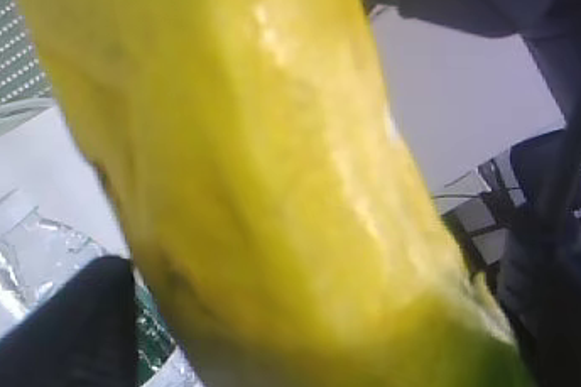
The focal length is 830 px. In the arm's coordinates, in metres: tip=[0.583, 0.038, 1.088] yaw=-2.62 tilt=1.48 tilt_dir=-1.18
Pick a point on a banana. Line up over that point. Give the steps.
Banana: pixel (200, 29)
Spot straight below the gripper: (339, 314)
Offset right in the picture ≈ -0.050 m
Offset up in the picture ≈ -0.008 m (as if seen from straight overhead; perspective puts the point's pixel above the landing spot)
Picture right, in the arm's axes = (cos(yaw), sin(yaw)) = (cos(-2.62), sin(-2.62)) = (-0.867, -0.498)
Picture up, in the arm's axes = (-sin(yaw), cos(yaw)) = (0.498, -0.867)
Move = offset right * picture right + offset up * picture up = -0.050 * (-0.867, -0.498) + (-0.008) * (0.498, -0.867) = (0.039, 0.032) m
Goal = tip + move = (0.583, 0.038) + (0.039, 0.032) = (0.622, 0.070) m
Distance to move = sqrt(0.039^2 + 0.032^2) = 0.050 m
Lined up already (within 0.02 m)? 0.050 >= 0.02, so no
